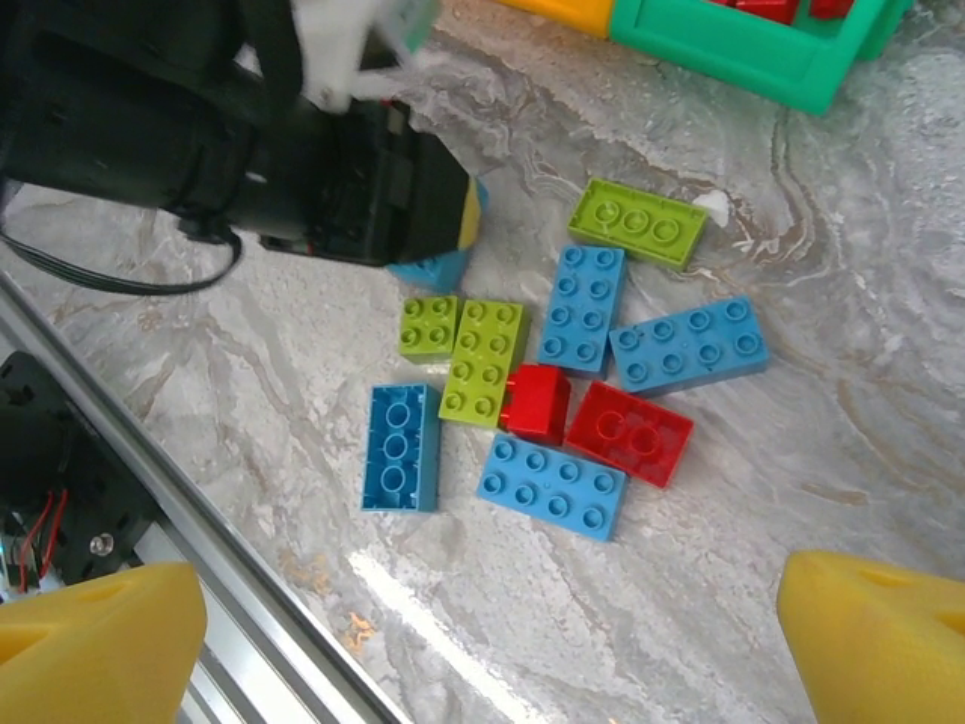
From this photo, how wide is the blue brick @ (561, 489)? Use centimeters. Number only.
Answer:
3.1
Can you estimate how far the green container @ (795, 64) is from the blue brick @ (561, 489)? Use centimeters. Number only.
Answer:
22.1
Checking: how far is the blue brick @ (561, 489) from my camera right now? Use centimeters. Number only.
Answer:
26.4
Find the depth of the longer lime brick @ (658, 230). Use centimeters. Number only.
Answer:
29.8
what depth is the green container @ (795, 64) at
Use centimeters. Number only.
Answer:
26.6
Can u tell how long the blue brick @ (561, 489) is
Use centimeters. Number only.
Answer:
6.3
